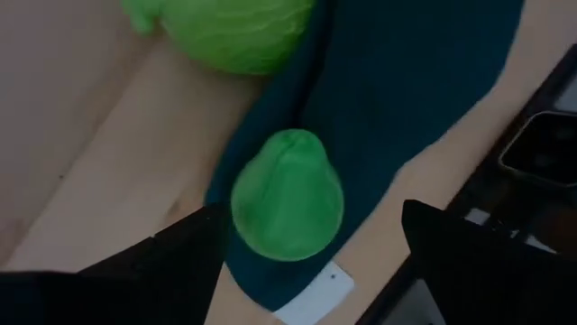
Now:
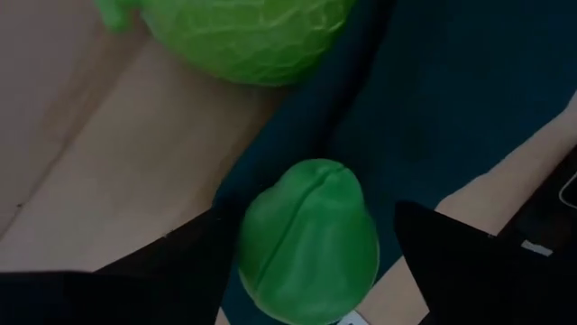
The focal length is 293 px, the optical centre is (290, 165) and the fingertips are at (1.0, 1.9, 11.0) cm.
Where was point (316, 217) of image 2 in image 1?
[290, 168]
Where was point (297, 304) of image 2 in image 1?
[281, 242]
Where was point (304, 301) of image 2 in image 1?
[286, 239]
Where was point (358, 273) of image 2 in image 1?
[325, 216]
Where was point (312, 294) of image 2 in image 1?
[292, 233]
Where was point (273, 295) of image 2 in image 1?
[263, 236]
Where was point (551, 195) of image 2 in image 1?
[494, 160]
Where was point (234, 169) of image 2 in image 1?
[228, 145]
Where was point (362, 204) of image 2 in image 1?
[326, 160]
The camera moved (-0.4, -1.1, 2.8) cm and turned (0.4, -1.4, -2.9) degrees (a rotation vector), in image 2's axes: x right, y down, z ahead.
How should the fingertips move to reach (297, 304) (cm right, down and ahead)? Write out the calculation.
Same point in image 1: (281, 242)
Lens distortion: small
Corrected for the turn = (281, 242) rotated by (-0.4, 1.4, 2.9) degrees = (284, 244)
Disparity in y = 244 - 304 = -60 px
Pixels from centre = 244 - 165 = 79 px
Depth = (focal length * move down - pixels from centre * move ahead) / disparity = (293 * (-1.1) - 79 * 2.8) / (-60) = (-322.3 - 221.2) / (-60) = -543.5 / (-60) = 9.1 cm
Right of the camera = (x - centre x) * depth / focal length = (297 - 290) * 9.1 / 293 = 0.2 cm
Down from the camera = (y - centre y) * depth / focal length = (304 - 165) * 9.1 / 293 = 4.3 cm
From the fingertips = (right, down, depth) - fingertips = (0.2, 4.3, 9.1) - (1.0, 1.9, 11.0) = (-0.8, 2.4, -1.9) cm
Between the fingers? maybe
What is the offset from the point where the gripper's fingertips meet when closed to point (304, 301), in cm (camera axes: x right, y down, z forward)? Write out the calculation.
Same point in image 1: (286, 239)
Lens distortion: small
Corrected for the turn = (286, 239) rotated by (-0.4, 1.4, 2.9) degrees = (289, 241)
Disparity in y = 241 - 301 = -60 px
Pixels from centre = 241 - 165 = 76 px
Depth = (focal length * move down - pixels from centre * move ahead) / disparity = (293 * (-1.1) - 76 * 2.8) / (-60) = (-322.3 - 212.8) / (-60) = -535.1 / (-60) = 8.9 cm
Right of the camera = (x - centre x) * depth / focal length = (304 - 290) * 8.9 / 293 = 0.4 cm
Down from the camera = (y - centre y) * depth / focal length = (301 - 165) * 8.9 / 293 = 4.1 cm
From the fingertips = (right, down, depth) - fingertips = (0.4, 4.1, 8.9) - (1.0, 1.9, 11.0) = (-0.6, 2.2, -2.1) cm
Between the fingers? maybe
